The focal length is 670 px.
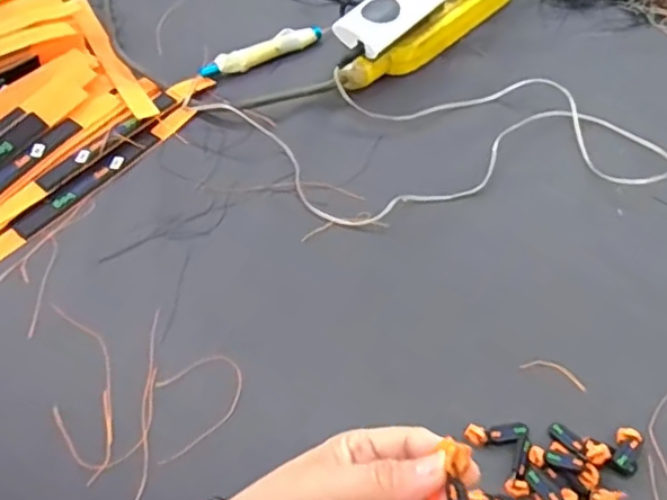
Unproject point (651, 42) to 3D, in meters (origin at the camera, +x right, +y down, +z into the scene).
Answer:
(0.295, -0.193, 0.615)

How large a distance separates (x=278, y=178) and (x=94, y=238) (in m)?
0.151

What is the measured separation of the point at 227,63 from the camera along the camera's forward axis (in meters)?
0.631

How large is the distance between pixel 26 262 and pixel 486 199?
0.359m

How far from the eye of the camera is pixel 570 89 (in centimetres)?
59.3

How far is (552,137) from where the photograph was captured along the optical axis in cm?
55.4

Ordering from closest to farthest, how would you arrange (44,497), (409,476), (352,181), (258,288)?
(409,476), (44,497), (258,288), (352,181)

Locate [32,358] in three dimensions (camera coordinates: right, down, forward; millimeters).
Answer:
(-207, 75, 472)

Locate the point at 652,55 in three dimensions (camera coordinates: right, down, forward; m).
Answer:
(0.293, -0.178, 0.608)

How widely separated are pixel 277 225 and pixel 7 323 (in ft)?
0.673

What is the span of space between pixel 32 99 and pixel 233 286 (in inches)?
10.23

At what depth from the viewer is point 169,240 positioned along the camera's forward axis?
0.525 m

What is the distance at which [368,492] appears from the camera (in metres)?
0.293

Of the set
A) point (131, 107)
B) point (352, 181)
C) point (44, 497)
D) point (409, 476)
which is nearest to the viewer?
point (409, 476)

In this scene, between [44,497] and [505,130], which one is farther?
[505,130]

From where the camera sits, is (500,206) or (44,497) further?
(500,206)

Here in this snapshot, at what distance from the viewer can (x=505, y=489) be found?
40.0 cm

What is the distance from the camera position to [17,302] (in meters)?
0.501

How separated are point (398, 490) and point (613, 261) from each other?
297 mm

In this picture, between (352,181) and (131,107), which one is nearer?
(352,181)

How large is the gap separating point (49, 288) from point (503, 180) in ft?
1.170

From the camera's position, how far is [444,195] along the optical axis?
0.535 m

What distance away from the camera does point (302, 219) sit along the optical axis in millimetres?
534
